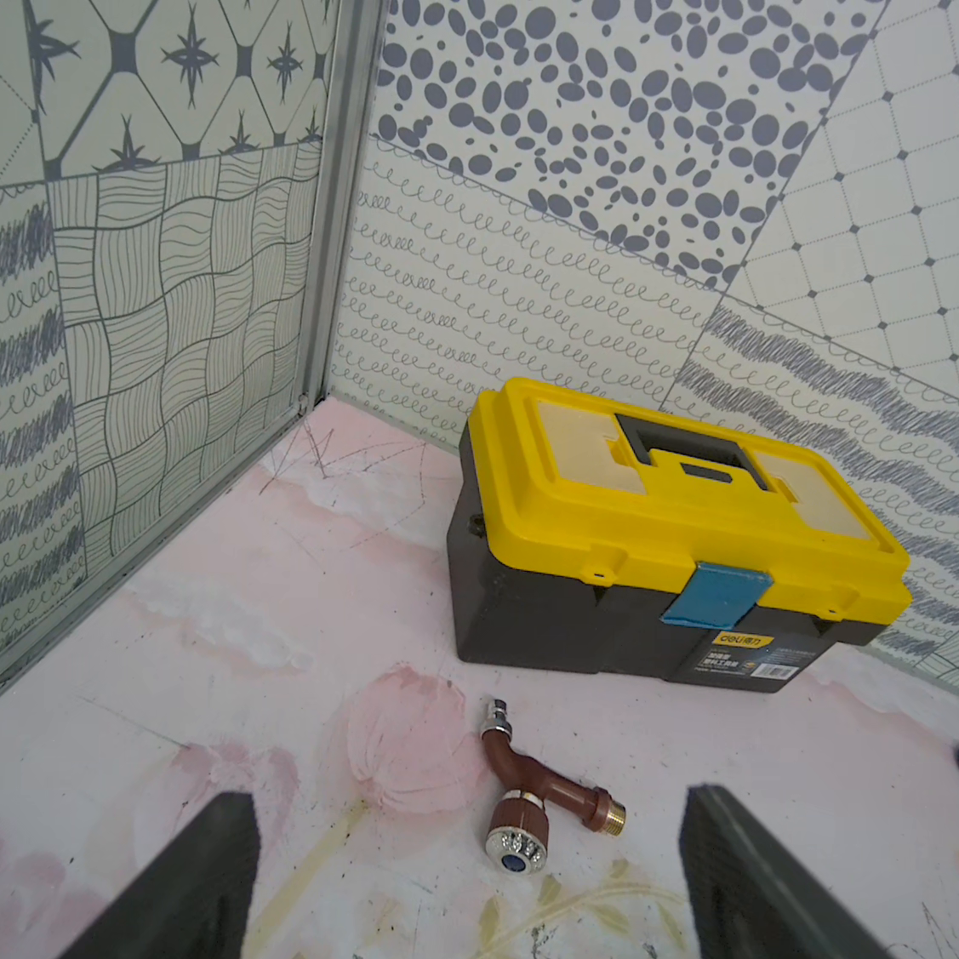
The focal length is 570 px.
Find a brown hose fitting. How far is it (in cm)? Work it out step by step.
Position in the image: (516, 841)
Edges: (486, 847), (552, 770)
Span in pixels = √((552 - 486)² + (847 - 770)²) = 101 px
Actual span ≈ 6.8 cm
Distance = focal length · actual span / span in pixels = 570 · 6.8 / 101 = 38.4 cm
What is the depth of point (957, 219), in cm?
47.6
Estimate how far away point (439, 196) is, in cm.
59.0
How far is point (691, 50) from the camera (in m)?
0.47
